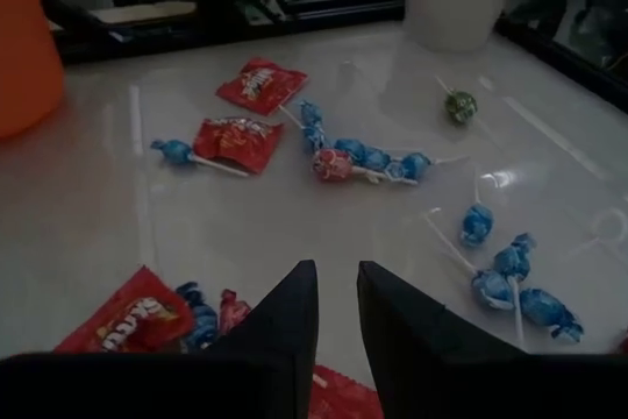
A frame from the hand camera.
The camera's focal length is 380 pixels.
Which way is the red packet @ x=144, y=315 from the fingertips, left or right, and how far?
0.099 metres left.
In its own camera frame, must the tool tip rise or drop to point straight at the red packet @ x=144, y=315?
Down.
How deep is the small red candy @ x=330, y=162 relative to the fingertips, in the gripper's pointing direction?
~0.202 metres.
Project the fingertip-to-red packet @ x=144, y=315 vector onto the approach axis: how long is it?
~0.079 metres.
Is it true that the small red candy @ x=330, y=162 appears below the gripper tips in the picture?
No.
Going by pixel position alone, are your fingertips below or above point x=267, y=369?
Above.
